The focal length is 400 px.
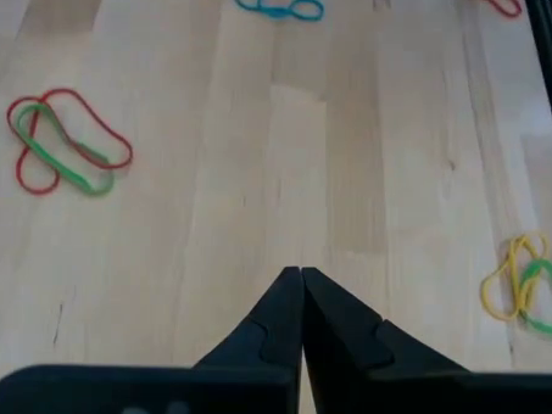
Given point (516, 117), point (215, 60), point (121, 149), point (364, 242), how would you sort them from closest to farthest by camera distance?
point (121, 149)
point (364, 242)
point (215, 60)
point (516, 117)

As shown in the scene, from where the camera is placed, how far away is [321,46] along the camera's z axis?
0.34 m

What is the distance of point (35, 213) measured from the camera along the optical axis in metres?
0.23

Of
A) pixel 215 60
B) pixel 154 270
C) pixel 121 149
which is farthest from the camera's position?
pixel 215 60

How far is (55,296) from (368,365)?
214 millimetres

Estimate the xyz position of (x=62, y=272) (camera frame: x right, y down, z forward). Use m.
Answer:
(-0.126, 0.038, 0.223)

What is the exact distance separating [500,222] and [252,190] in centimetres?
20.6

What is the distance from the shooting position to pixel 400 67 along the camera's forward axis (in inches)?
14.28

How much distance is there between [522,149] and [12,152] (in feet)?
1.34

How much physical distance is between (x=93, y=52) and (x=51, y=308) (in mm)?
184

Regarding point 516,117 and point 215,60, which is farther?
point 516,117

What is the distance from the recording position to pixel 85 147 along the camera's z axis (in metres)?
0.25

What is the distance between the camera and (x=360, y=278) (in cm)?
27.6

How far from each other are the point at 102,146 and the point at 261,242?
12.4 cm

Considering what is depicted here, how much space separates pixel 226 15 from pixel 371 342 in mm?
326

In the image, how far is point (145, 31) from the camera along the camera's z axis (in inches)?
11.87

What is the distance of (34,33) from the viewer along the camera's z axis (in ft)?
0.90

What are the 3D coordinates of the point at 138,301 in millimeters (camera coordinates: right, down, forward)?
(-82, 56, 229)

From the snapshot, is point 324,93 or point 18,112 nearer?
point 18,112

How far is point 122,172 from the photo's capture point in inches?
10.05

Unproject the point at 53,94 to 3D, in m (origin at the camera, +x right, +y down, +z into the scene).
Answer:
(-0.153, -0.077, 0.261)

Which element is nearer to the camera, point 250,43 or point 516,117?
point 250,43

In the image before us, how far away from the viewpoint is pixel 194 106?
0.29 metres
